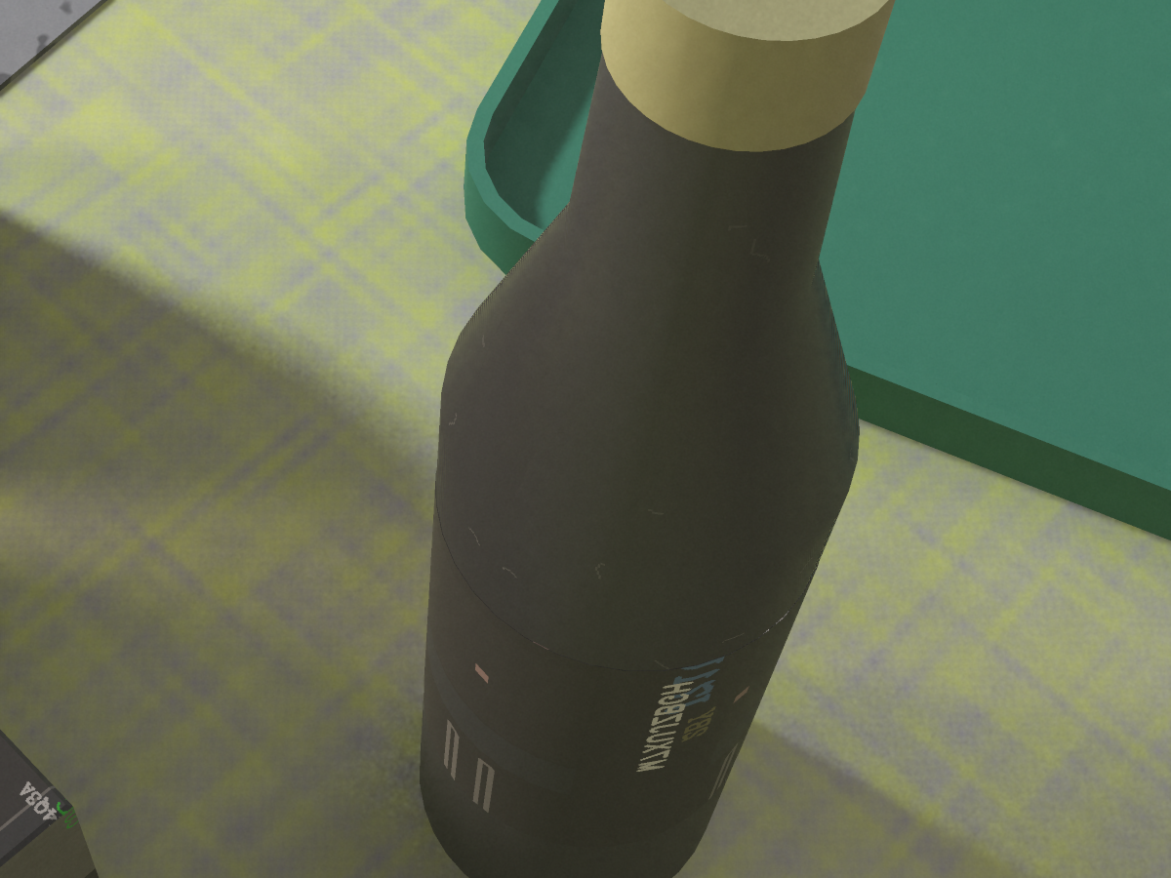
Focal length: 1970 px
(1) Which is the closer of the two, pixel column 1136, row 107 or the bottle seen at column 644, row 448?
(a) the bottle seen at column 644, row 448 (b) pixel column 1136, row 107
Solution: a
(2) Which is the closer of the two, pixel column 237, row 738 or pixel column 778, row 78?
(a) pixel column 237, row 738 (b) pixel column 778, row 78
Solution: b
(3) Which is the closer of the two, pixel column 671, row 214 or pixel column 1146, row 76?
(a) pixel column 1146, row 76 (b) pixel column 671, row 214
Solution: b
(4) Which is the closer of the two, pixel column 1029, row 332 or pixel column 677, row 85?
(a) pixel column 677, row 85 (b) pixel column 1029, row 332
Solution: a
